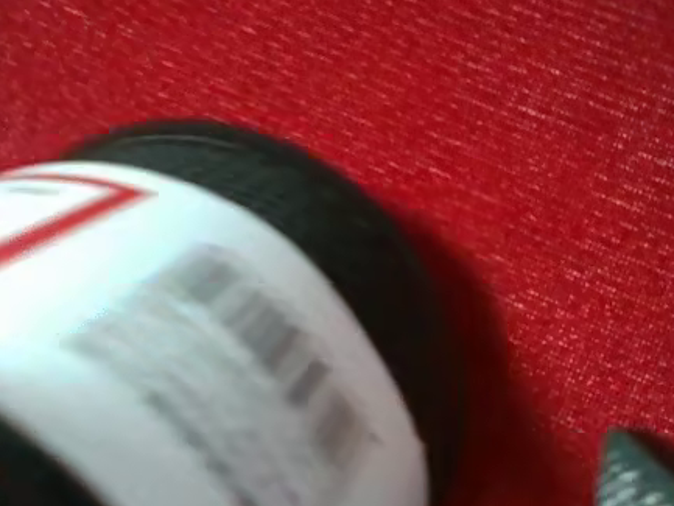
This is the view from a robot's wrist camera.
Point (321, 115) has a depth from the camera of 16.0 centimeters.
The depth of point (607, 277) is 14.7 centimeters.
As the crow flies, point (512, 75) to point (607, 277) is 3.5 centimeters.
